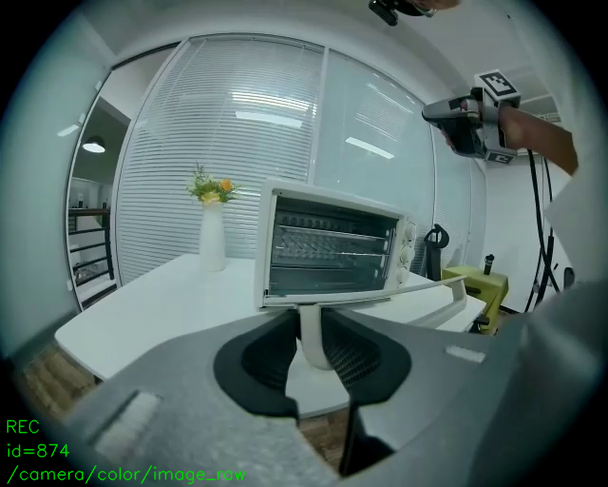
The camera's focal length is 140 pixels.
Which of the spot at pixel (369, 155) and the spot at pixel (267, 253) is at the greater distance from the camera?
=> the spot at pixel (369, 155)
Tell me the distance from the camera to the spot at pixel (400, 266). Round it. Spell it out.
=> thirty-six centimetres
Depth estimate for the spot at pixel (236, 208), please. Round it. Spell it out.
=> sixty-two centimetres
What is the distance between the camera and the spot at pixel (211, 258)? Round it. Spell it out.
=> forty-four centimetres
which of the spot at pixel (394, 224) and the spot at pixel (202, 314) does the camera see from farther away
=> the spot at pixel (394, 224)
